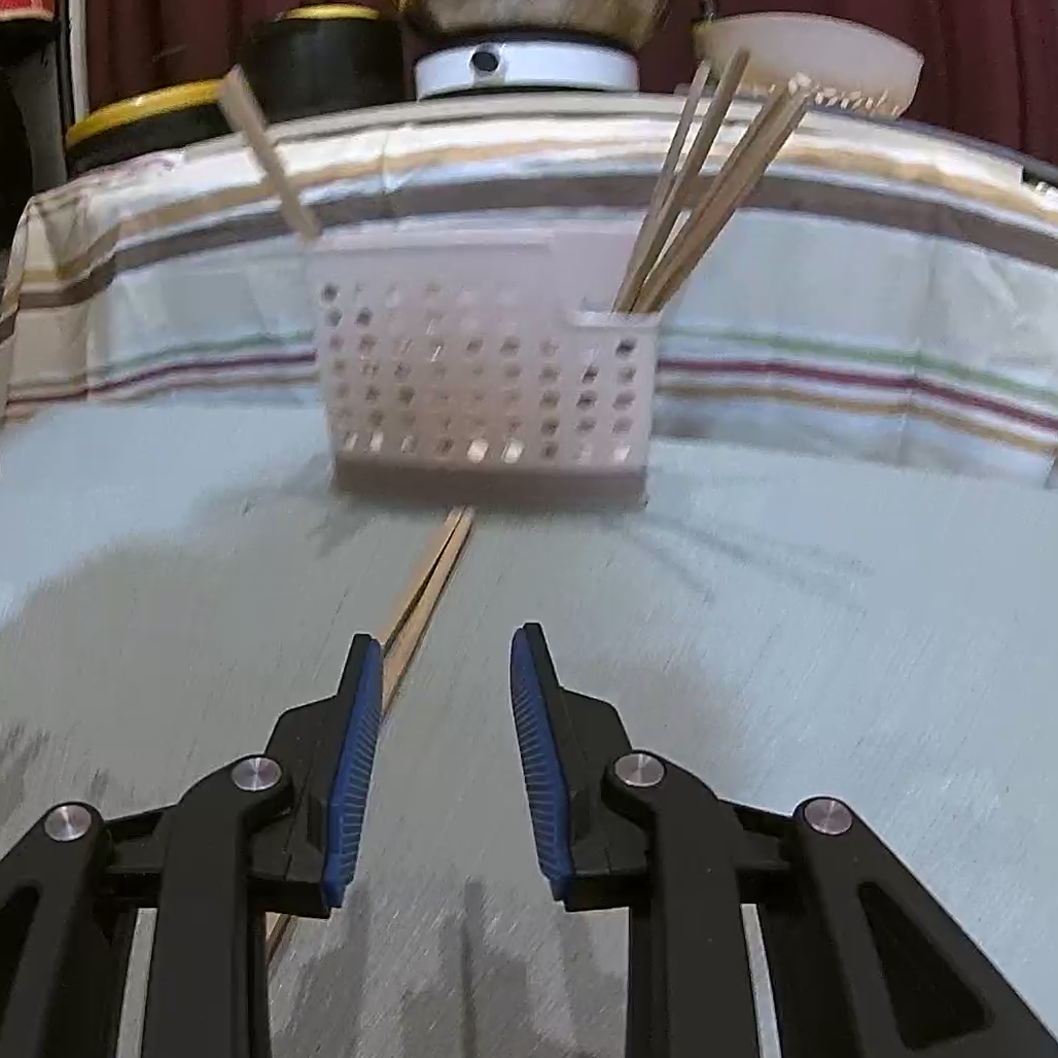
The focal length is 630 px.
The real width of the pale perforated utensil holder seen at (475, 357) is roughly 17.9 cm.
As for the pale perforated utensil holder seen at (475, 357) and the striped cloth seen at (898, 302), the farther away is the striped cloth.
